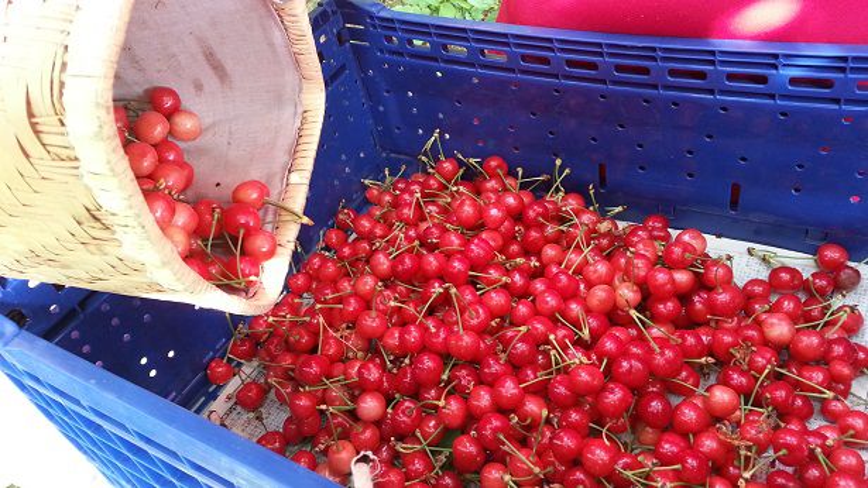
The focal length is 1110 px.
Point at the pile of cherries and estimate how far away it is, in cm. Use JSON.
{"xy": [199, 220], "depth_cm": 59.0}
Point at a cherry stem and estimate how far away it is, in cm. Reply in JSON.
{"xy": [806, 382], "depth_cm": 62.4}
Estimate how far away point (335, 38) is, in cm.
76.8
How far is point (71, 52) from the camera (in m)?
0.43
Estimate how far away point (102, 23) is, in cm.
42.9
